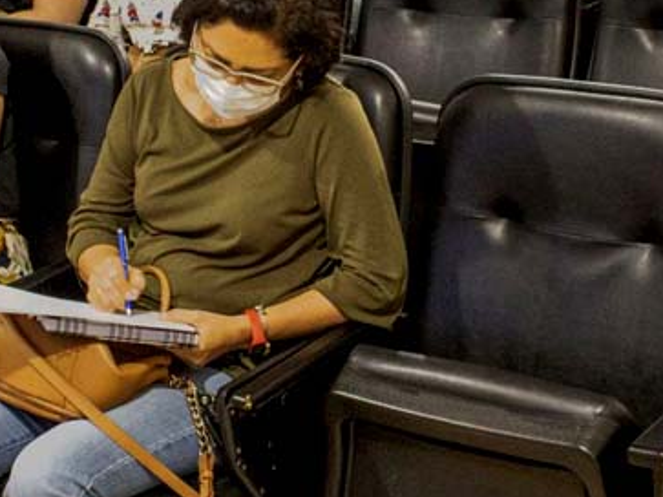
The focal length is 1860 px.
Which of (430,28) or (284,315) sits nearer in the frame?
(284,315)

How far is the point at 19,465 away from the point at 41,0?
175 centimetres

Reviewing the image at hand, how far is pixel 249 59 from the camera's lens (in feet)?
8.66

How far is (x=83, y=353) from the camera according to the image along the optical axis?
2.61 meters

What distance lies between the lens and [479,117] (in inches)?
108

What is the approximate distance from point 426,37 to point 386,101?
1132mm

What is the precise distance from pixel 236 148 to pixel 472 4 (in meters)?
1.27

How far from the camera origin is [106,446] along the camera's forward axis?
2.57m

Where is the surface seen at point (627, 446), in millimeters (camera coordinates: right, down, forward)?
(362, 242, 2309)

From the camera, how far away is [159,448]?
8.50 feet

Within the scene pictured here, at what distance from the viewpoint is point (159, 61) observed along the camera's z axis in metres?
2.87

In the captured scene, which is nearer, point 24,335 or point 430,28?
point 24,335

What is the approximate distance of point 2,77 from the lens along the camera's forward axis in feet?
10.2

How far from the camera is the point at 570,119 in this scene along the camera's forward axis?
8.77 feet

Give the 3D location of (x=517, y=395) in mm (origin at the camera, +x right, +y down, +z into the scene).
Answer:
(233, 183, 2348)

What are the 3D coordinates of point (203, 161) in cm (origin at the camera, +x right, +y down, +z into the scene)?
(-19, -13, 275)

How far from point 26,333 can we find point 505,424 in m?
0.73

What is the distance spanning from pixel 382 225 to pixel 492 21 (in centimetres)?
129

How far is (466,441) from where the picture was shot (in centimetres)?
231

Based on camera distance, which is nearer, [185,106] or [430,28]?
[185,106]

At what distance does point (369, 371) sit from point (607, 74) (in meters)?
1.38
